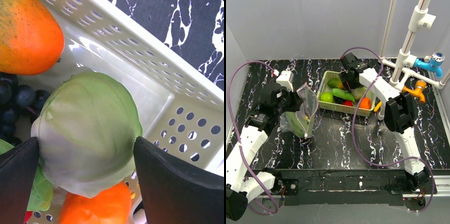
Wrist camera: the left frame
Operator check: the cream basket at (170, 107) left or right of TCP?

Relative to the gripper, the cream basket at (170, 107) is on the right.

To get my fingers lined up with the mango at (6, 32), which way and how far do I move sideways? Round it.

The left-right offset of the mango at (6, 32) with respect to the end effector is 5 centimeters to the left.

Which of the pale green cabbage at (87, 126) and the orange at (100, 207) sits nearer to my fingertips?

Weighing the pale green cabbage at (87, 126) against the orange at (100, 207), the one closer to the hand is the pale green cabbage.

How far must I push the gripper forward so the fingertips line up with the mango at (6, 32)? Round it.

The axial distance from the jaws to the mango at (6, 32) is 4 centimeters.

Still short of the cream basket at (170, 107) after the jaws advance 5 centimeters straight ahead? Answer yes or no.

Yes.

